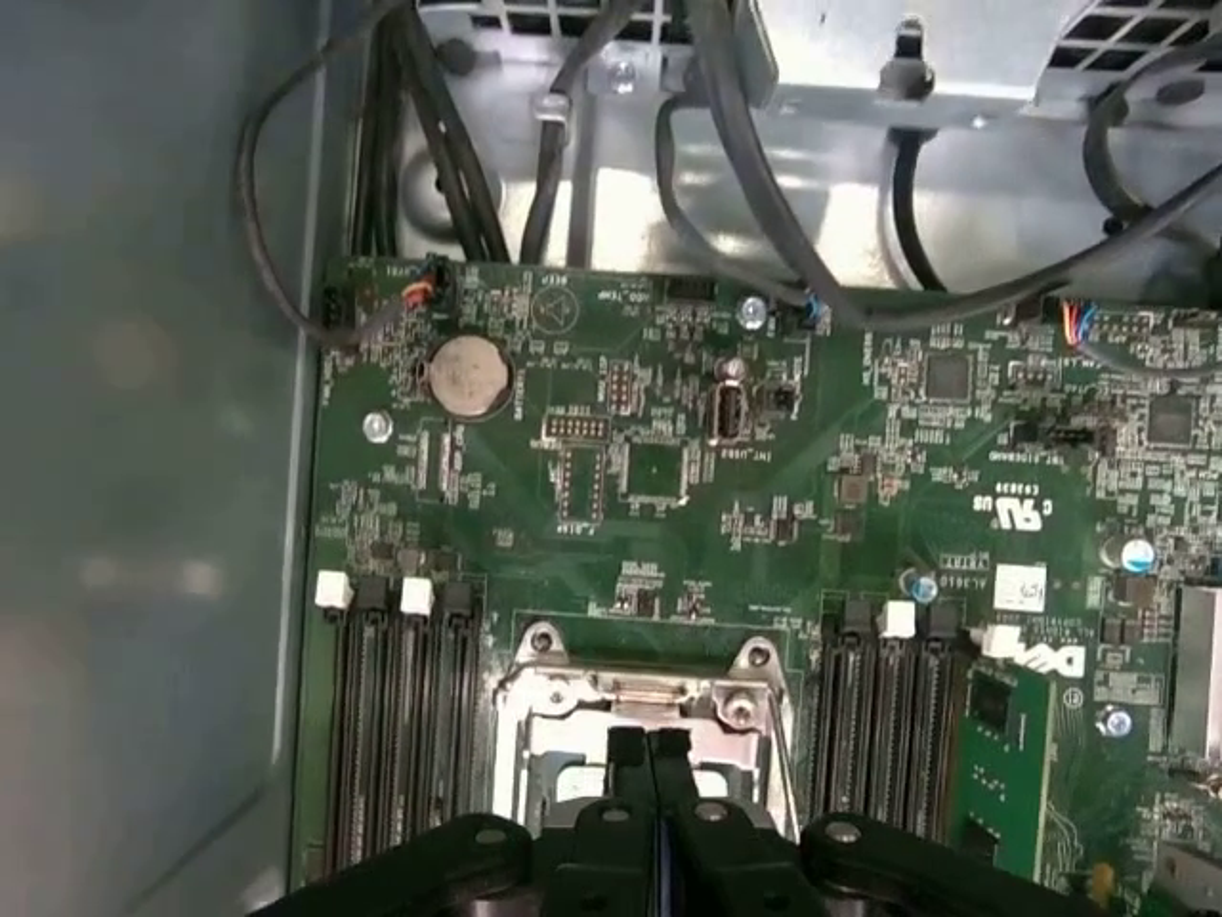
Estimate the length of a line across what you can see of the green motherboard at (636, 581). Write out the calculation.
True span ≈ 22.7 cm
Opposite edges: (310, 569), (1197, 602)
Apparent span = √((1197 − 310)² + (602 − 569)²) = 888 px
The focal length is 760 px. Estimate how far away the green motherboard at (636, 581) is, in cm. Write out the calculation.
Depth = focal length × true span / apparent span = 760 × 22.7 / 888 = 19.4 cm
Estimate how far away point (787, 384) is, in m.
0.186
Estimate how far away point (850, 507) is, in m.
0.195
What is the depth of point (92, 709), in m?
0.121
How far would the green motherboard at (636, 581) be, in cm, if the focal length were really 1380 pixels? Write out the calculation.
Depth = focal length × true span / apparent span = 1380 × 22.7 / 888 = 35.3 cm
